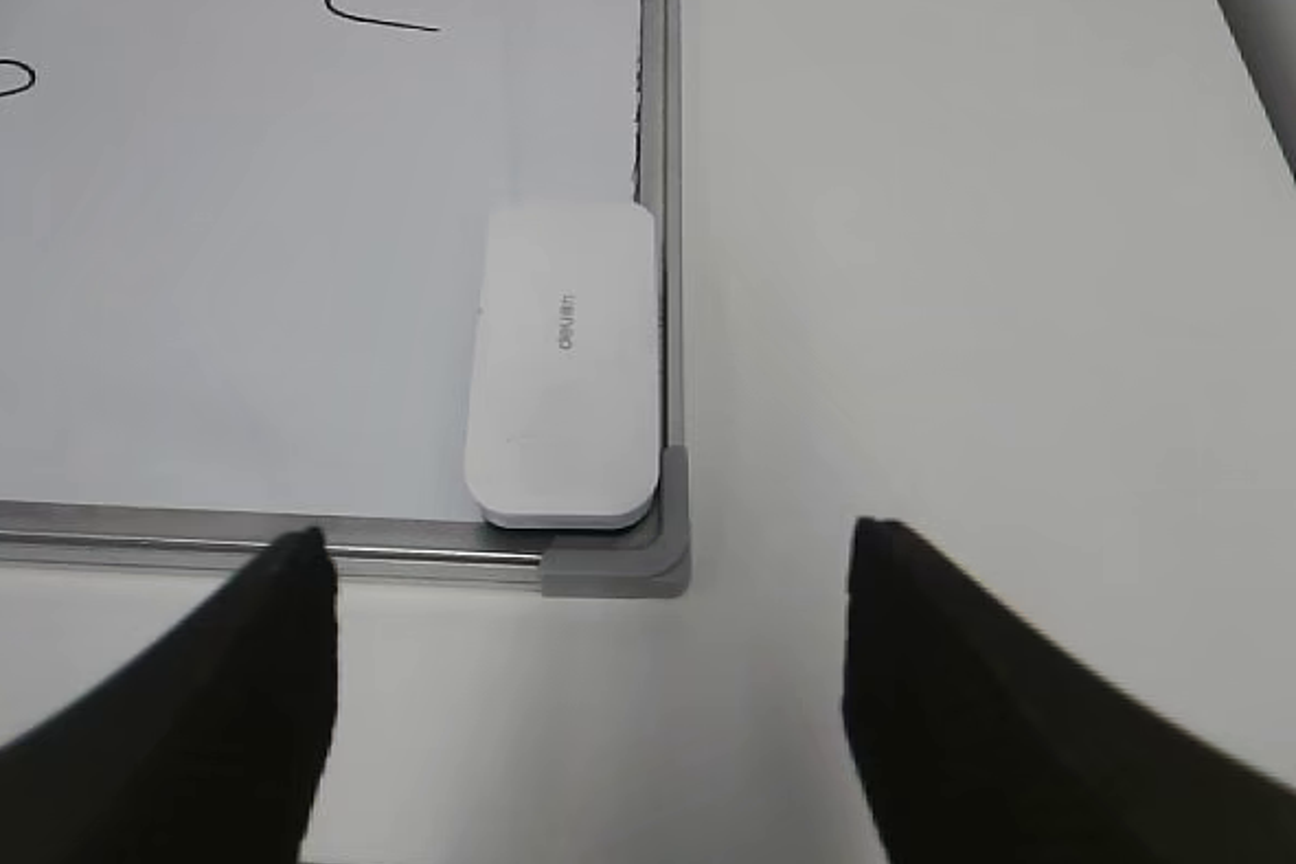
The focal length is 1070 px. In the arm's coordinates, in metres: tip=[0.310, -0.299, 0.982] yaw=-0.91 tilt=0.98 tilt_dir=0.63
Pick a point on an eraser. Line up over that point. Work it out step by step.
Eraser: pixel (564, 365)
Going straight down, the gripper lands at: (551, 860)
Gap right in the picture ≈ 0.004 m
Gap up in the picture ≈ 0.142 m
Picture right, in the arm's axes = (cos(yaw), sin(yaw)) = (cos(-0.91), sin(-0.91)) = (0.614, -0.790)
Picture up, in the arm's axes = (-sin(yaw), cos(yaw)) = (0.790, 0.614)
Move = gap right × picture right + gap up × picture up = 0.004 × (0.614, -0.790) + 0.142 × (0.790, 0.614) = (0.115, 0.084) m
Target = tip + move = (0.310, -0.299) + (0.115, 0.084) = (0.425, -0.215) m
Length of the move = √(0.115² + 0.084²) = 0.142 m
Lined up already (within 0.02 m)? 0.142 ≥ 0.02, so no
